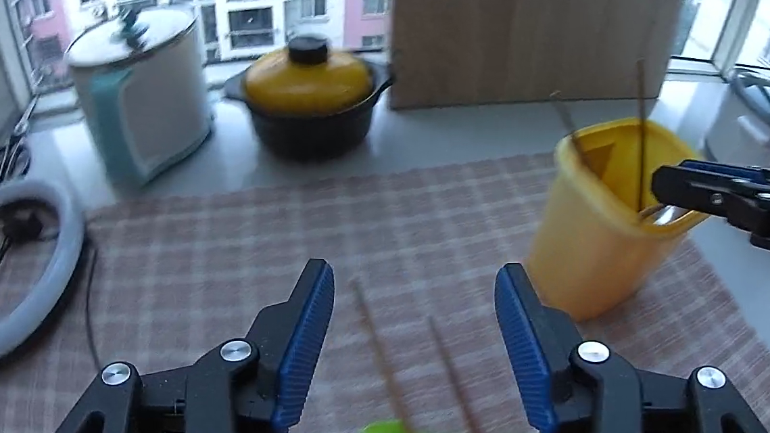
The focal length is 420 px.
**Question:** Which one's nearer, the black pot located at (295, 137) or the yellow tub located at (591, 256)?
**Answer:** the yellow tub

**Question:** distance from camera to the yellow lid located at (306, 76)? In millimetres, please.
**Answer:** 429 mm

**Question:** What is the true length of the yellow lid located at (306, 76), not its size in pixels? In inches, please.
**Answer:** 5.6 in

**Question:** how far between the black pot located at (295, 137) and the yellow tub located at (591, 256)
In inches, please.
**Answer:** 12.4 in

